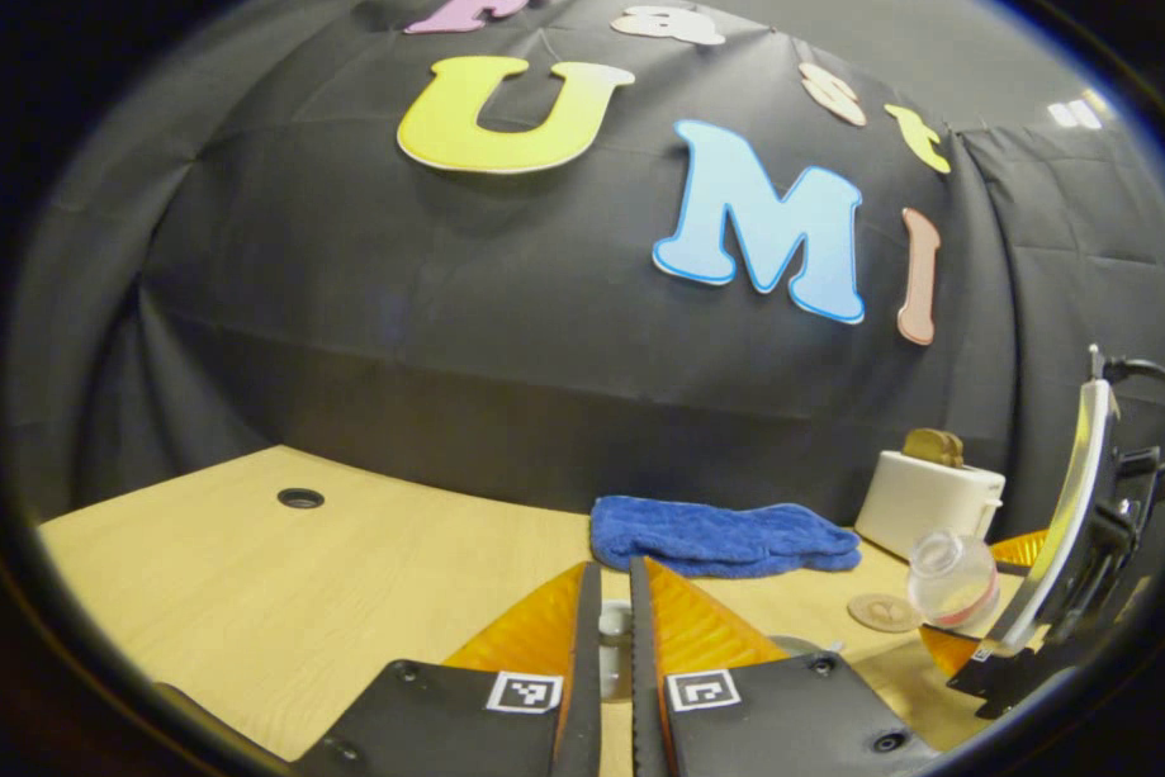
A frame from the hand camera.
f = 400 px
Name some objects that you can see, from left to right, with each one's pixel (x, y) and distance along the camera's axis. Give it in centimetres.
yellow letter: [441, 128], 44.1 cm
blue towel: [694, 540], 42.1 cm
blue letter: [725, 176], 53.5 cm
round wooden coaster: [877, 611], 28.3 cm

